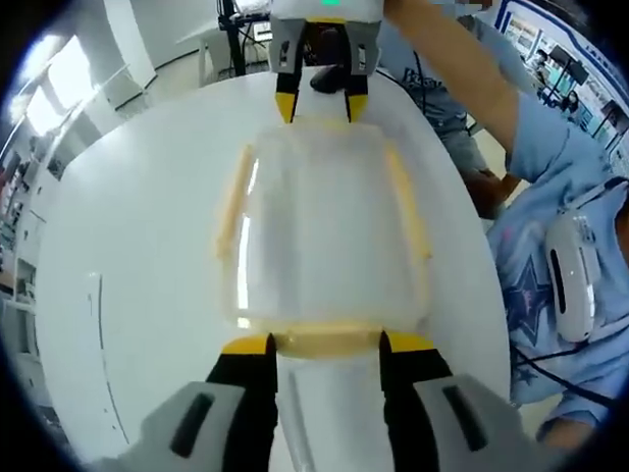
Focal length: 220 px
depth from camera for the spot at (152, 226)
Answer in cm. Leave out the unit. 23.6
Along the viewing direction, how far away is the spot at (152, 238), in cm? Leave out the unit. 23.0
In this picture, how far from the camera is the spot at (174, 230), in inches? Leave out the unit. 9.1
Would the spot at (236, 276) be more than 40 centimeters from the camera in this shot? Nope.
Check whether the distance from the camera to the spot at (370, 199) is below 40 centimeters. Yep.
